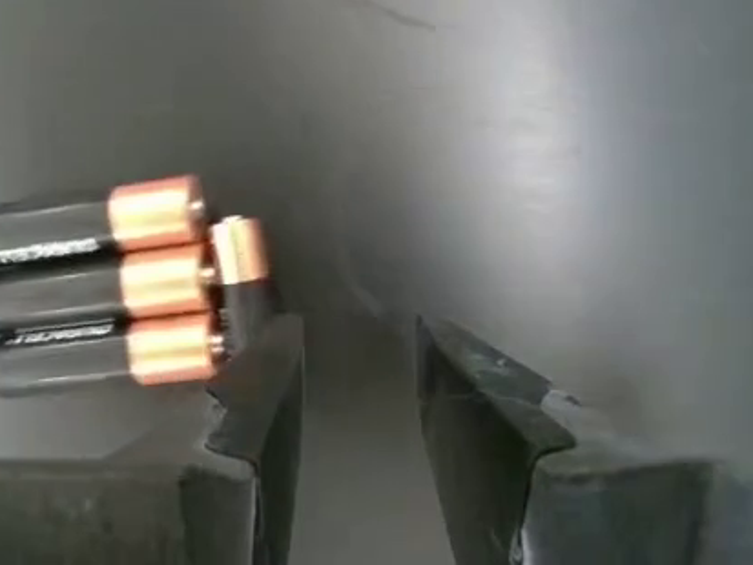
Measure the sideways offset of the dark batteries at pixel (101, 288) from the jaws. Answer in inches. Best guess: 1.9 inches to the left.
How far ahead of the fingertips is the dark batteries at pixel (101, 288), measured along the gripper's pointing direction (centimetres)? The dark batteries at pixel (101, 288) is 1.2 centimetres ahead.
